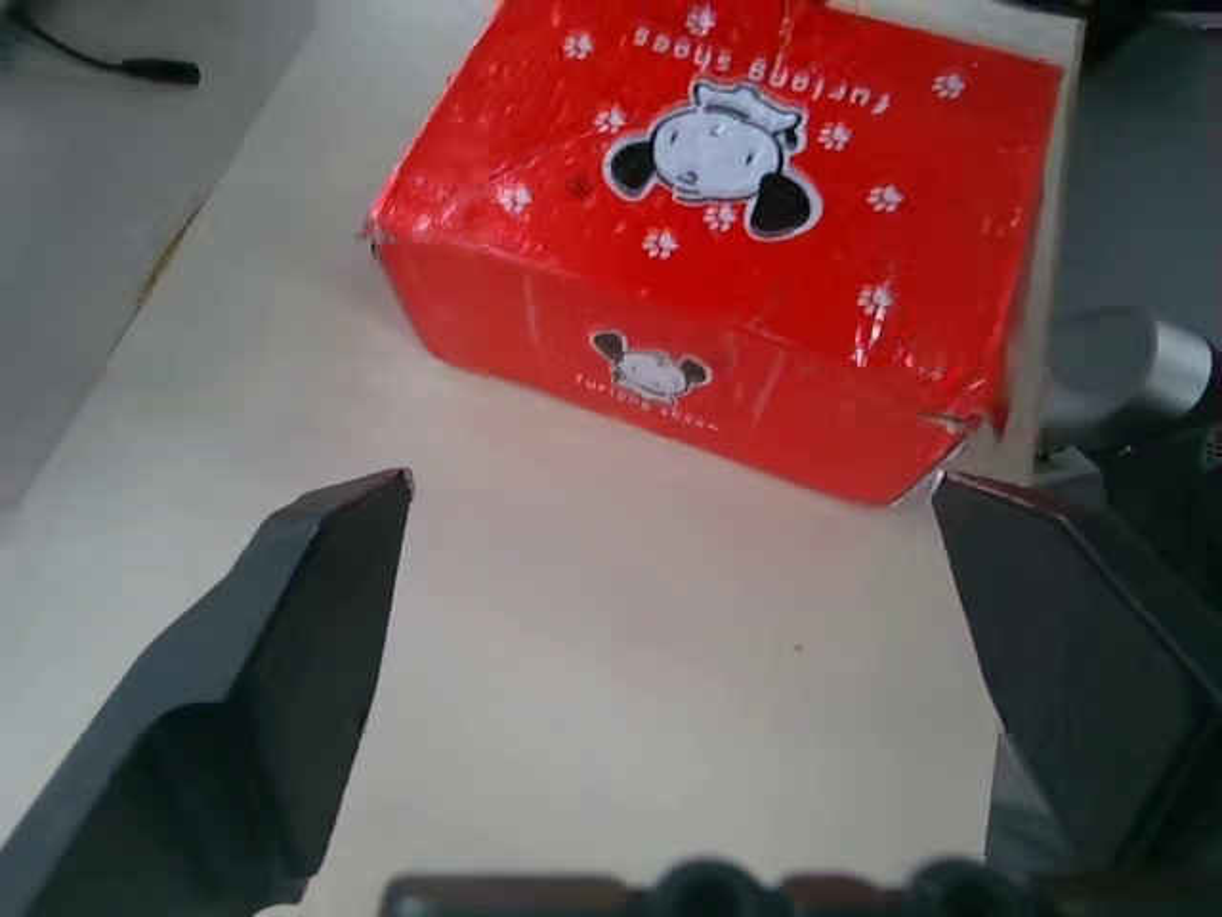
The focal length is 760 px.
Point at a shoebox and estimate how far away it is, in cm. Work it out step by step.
Location: (736, 230)
Endpoints: (415, 143), (1030, 274)
Apparent size = √((1030 - 415)² + (274 - 143)²) = 629 px
True size ≈ 19.6 cm
Distance from the camera = focal length × true size / apparent size = 760 × 19.6 / 629 = 23.7 cm
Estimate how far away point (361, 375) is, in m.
0.286
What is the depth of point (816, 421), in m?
0.237
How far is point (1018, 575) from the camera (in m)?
0.083
